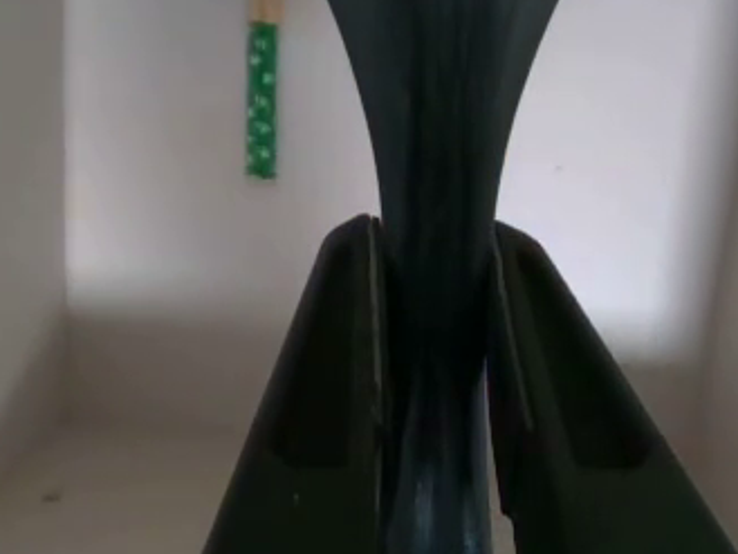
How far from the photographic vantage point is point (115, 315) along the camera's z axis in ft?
1.257

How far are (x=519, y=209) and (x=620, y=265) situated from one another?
60 mm

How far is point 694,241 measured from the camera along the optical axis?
0.364m

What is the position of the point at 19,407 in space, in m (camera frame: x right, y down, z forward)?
(-0.158, 0.059, 0.332)

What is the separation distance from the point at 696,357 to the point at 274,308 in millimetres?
216

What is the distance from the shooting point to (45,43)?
331 mm

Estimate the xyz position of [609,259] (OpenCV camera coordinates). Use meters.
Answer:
(0.124, -0.009, 0.374)

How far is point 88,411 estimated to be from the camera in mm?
388

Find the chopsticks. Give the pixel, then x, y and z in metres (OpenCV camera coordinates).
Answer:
(261, 86), at (-0.052, -0.092, 0.351)

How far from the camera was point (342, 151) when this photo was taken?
1.189 ft

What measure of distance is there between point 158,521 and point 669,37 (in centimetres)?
32.2

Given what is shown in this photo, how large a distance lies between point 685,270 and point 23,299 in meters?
0.318

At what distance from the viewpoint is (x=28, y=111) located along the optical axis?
1.053ft

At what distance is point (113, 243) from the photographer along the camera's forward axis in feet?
1.233

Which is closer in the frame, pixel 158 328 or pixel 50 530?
pixel 50 530

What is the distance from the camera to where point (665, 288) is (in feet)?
1.217
